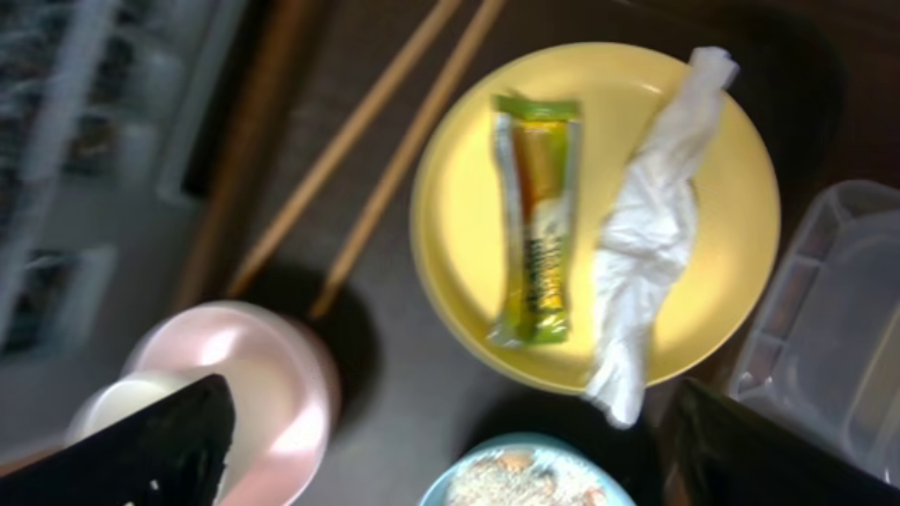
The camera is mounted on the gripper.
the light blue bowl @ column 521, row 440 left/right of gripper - right
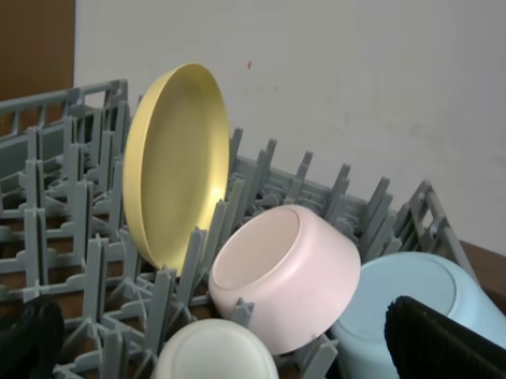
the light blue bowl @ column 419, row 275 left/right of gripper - right
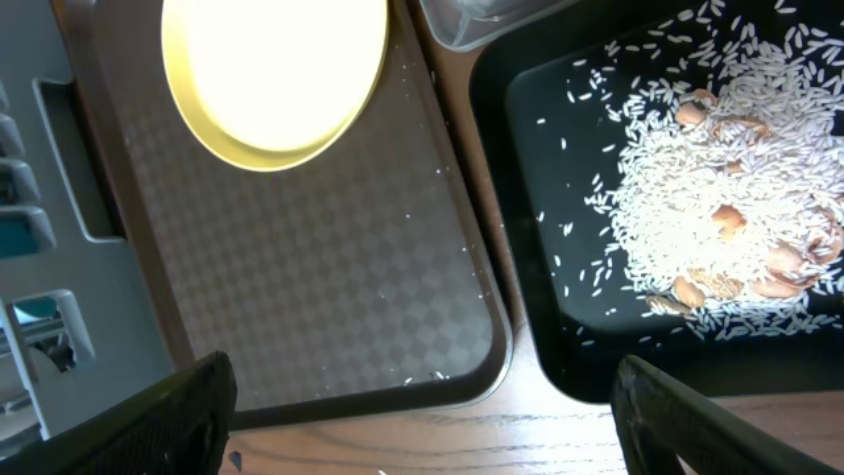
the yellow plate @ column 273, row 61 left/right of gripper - left
